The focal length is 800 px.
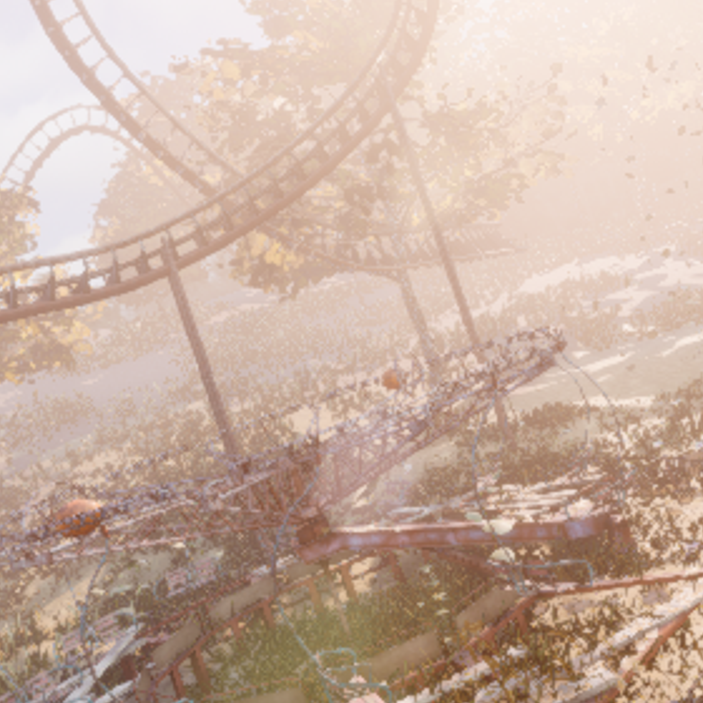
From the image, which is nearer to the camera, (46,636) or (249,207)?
(249,207)

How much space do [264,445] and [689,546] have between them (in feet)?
90.5

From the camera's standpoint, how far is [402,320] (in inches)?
2231

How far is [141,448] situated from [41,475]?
573cm

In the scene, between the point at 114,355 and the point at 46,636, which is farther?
the point at 114,355

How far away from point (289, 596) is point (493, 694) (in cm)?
1194

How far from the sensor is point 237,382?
50755 mm

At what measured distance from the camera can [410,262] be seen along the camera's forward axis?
3643 centimetres

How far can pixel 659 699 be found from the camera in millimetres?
8913

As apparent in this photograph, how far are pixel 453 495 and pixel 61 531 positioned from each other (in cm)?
1202

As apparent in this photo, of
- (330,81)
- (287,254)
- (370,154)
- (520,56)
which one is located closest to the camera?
(370,154)

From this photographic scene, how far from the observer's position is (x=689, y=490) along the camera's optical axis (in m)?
14.9

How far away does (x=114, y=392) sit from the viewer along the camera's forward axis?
193 feet

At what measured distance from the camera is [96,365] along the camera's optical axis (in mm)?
68497

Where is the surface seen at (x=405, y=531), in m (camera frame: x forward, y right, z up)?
(13.60, 0.95, -2.95)

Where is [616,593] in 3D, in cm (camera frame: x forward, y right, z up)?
(1184, 394, -353)

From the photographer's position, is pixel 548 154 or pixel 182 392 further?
pixel 182 392

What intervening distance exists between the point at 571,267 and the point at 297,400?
28249 mm

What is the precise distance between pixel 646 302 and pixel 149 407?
31.0 meters

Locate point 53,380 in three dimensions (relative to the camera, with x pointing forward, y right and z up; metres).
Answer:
(67.84, -24.14, -2.10)

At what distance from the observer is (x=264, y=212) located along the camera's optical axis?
23.6 metres

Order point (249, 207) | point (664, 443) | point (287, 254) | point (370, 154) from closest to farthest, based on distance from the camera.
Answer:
point (664, 443) → point (249, 207) → point (370, 154) → point (287, 254)

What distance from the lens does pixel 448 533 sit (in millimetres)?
13702
